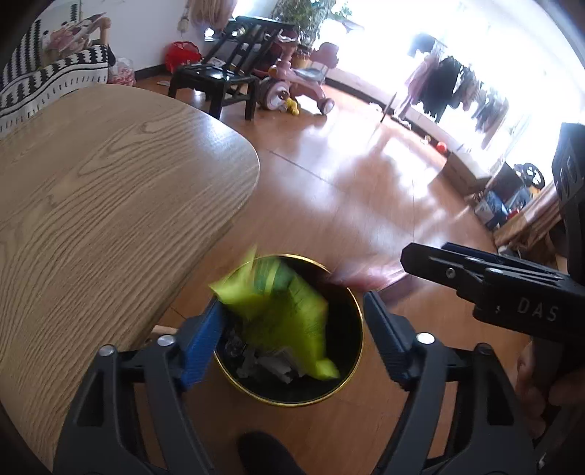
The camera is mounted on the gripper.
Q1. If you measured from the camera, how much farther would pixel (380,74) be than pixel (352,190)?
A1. ~113.3 cm

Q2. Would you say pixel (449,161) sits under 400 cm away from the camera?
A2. Yes

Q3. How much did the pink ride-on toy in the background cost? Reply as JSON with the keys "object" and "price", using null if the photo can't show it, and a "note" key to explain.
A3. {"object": "pink ride-on toy", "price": null, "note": "The price can't be told from the photo."}

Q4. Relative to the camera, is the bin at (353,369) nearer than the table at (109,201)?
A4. No

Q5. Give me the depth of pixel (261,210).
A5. ~76.2 cm

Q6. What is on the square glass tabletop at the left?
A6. The tabletop at the left isn't square glass; it has a rounded corner and a wood-grain surface, and nothing is on the part in view.

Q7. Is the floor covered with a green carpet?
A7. No, it's shiny brown flooring.

